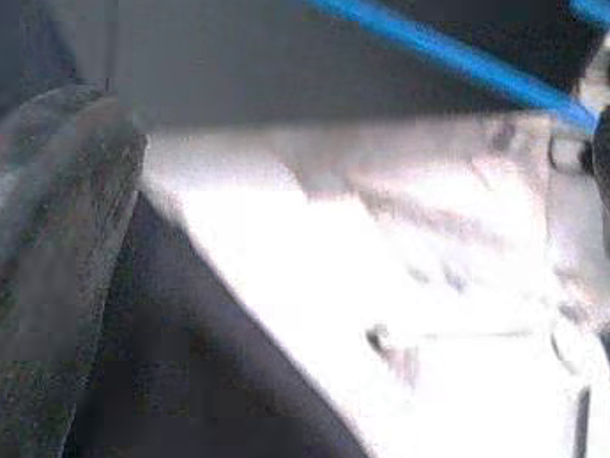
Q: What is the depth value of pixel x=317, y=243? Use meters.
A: I'd say 1.124 m.
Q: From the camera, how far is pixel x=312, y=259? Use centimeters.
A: It's roughly 109.8 cm from the lens.
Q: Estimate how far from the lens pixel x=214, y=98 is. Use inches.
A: 34.5 in.
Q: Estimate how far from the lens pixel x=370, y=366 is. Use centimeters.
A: I'd estimate 98.7 cm.
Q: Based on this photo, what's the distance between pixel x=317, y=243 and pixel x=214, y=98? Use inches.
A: ~13.1 in
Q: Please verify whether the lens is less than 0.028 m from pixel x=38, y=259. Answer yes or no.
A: no
